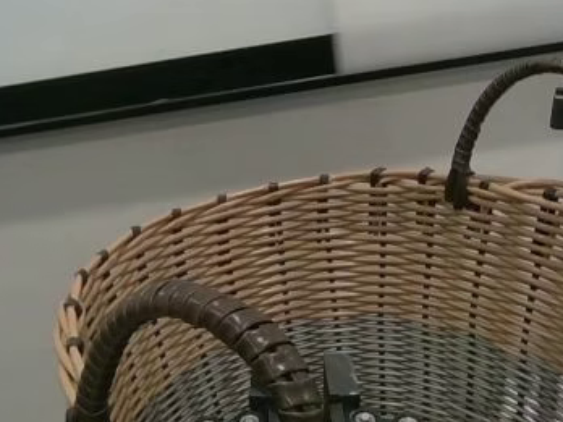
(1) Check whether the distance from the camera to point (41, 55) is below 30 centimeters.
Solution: no
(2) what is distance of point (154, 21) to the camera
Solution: 62.7 centimeters
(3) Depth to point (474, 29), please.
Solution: 82.1 centimeters
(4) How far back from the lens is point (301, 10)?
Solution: 64.1 centimeters
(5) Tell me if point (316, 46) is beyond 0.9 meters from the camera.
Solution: no
